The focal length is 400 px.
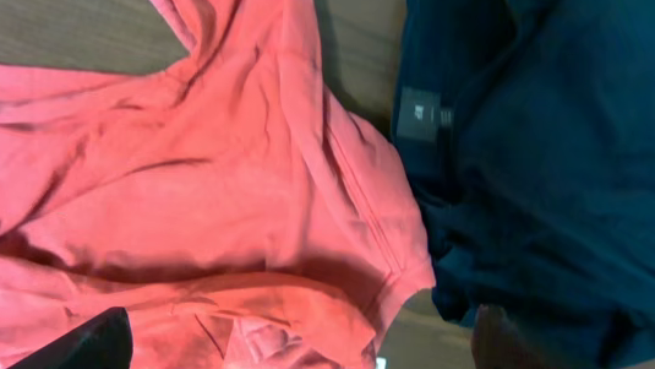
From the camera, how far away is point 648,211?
24.7 cm

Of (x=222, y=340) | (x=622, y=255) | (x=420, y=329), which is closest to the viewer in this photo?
(x=622, y=255)

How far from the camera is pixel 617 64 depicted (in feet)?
0.85

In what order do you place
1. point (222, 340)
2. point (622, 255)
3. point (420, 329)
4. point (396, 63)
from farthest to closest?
point (396, 63), point (420, 329), point (222, 340), point (622, 255)

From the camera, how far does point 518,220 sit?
26.1 cm

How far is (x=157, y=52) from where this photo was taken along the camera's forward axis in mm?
328

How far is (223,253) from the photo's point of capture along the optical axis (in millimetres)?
307

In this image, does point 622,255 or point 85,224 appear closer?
point 622,255

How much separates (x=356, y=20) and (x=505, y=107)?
0.15 metres

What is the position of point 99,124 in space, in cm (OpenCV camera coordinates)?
(-18.8, -4.9, 31.4)

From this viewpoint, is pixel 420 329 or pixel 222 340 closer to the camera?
pixel 222 340

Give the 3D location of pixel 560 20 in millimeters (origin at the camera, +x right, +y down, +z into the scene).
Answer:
(152, -108, 273)

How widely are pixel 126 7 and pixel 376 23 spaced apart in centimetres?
21.6

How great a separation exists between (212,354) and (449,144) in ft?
0.76

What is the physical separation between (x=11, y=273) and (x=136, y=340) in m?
0.10

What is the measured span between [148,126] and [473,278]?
0.28 metres

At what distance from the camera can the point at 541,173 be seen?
254 mm

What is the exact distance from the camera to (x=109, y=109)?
12.46 inches

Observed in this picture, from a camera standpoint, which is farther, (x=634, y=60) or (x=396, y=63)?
(x=396, y=63)

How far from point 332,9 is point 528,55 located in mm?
163

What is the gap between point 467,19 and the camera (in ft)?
0.96

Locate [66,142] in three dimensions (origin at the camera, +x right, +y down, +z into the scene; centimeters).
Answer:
(-21.3, -3.4, 30.9)

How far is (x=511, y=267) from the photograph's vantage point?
0.933ft
